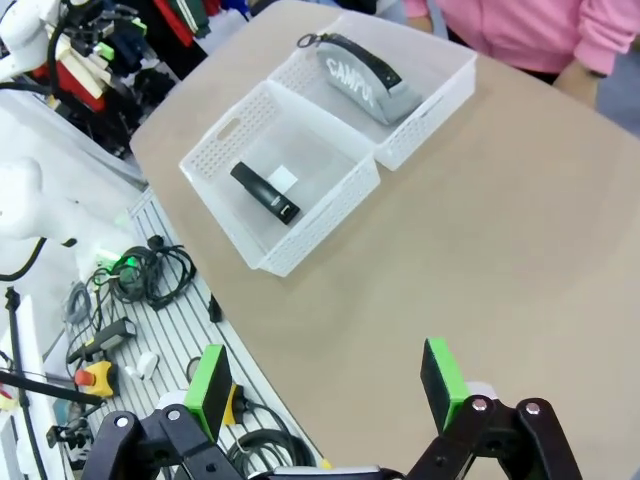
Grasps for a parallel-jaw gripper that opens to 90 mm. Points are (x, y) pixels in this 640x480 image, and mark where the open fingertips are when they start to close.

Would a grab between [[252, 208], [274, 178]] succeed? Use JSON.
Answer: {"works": true}

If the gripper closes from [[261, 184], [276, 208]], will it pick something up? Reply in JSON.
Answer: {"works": false, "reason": "too_narrow"}

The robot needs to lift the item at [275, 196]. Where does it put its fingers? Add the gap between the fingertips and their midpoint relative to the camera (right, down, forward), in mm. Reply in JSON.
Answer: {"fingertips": [[256, 208], [277, 183]], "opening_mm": 51, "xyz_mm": [-82, -80, 547]}

